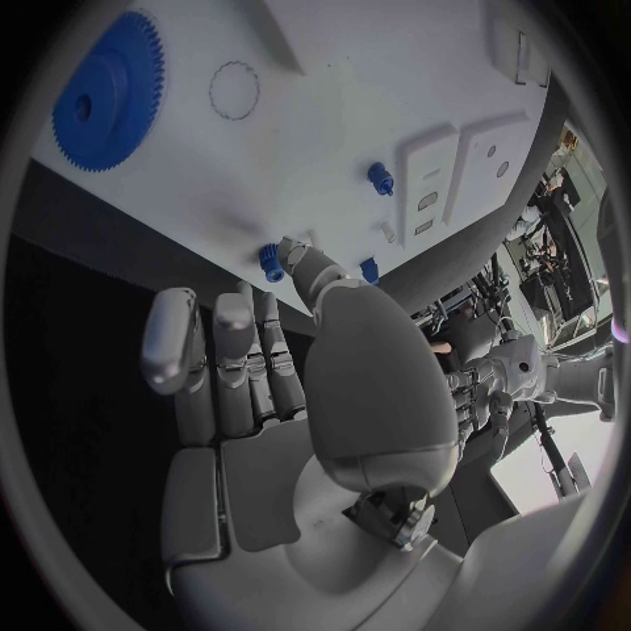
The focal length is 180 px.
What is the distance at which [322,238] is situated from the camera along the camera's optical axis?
5.98 inches

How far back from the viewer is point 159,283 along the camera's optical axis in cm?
12.3

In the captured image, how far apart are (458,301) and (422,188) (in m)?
1.471

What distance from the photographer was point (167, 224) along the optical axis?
0.086 meters

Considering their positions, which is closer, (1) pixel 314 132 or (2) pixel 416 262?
(1) pixel 314 132

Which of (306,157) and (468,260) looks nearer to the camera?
(306,157)

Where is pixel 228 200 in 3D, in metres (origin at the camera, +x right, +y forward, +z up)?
(-0.051, 0.094, 0.057)

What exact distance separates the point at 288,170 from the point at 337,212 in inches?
2.06

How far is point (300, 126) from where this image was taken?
0.239ft

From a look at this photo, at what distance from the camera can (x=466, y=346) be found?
4.005ft

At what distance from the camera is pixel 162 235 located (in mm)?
92

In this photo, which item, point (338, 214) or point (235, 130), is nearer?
point (235, 130)

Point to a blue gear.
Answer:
[108,91]

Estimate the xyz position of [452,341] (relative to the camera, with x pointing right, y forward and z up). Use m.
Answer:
(1.347, 1.358, -0.198)

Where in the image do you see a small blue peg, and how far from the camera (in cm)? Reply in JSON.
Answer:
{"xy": [271, 262], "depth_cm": 13.6}

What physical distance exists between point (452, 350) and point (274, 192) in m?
1.940

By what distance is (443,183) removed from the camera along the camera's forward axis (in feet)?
0.391

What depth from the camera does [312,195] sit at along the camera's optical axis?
4.41 inches

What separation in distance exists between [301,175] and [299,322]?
0.762ft
